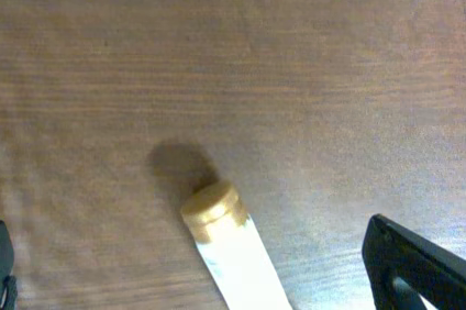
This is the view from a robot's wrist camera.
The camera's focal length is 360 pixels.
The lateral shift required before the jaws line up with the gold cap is 2 cm to the right.
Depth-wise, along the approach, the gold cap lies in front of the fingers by 13 cm.
